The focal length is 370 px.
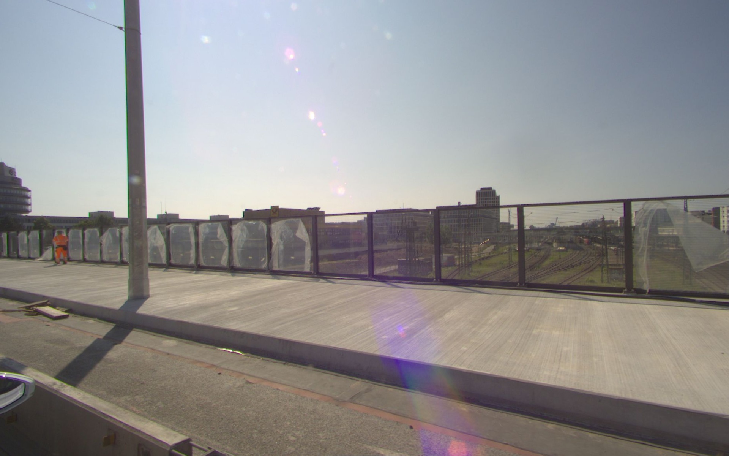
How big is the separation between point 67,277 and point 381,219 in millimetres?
11043

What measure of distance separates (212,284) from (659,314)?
9.85 metres

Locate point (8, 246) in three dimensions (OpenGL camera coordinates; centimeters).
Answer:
(-2777, -85, -2909)

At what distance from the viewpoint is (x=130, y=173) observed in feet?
27.7

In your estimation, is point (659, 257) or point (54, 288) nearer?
point (659, 257)

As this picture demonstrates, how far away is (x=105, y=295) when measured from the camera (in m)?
8.92

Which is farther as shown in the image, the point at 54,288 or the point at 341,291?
the point at 54,288

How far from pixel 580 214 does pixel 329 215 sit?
659 cm

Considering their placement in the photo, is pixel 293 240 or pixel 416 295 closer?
pixel 416 295

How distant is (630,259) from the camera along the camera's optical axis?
7352mm

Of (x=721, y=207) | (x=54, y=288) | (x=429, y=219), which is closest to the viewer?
(x=721, y=207)

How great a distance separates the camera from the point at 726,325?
16.7 feet

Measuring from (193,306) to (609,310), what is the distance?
755 centimetres

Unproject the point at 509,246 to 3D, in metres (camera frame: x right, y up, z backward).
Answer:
(3.34, -0.24, -8.62)

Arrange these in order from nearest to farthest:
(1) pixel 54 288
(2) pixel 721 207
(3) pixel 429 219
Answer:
1. (2) pixel 721 207
2. (3) pixel 429 219
3. (1) pixel 54 288

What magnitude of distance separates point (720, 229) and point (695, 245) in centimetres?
46

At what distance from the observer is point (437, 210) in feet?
31.1

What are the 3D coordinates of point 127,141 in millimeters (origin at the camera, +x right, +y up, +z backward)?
(-5432, 2049, -8539)

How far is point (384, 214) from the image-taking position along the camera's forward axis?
404 inches

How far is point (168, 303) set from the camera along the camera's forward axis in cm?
781

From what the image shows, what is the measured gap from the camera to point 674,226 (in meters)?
7.07

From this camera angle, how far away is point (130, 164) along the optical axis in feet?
27.7

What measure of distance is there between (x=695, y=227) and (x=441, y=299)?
4.81 metres
